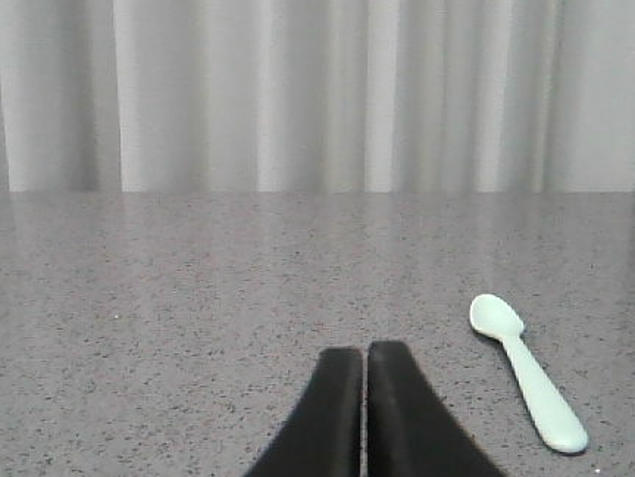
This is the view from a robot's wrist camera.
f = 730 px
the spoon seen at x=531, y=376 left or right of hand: right
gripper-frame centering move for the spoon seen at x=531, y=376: 3.8 inches right; 6.2 inches down
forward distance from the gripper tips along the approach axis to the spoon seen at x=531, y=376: 9.2 inches
